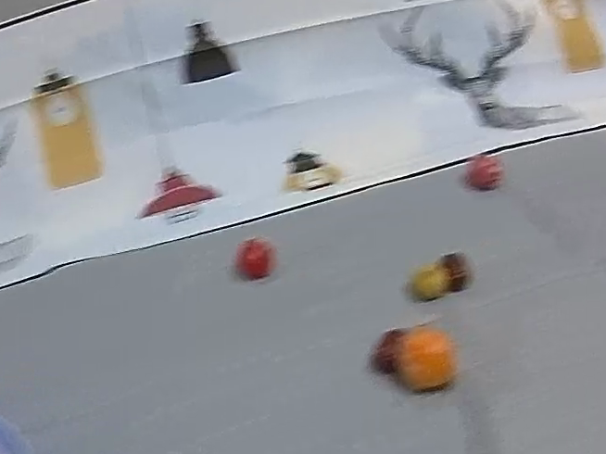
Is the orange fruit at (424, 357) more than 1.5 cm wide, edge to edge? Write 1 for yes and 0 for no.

1

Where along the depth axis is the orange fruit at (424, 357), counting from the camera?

Around 417 mm.

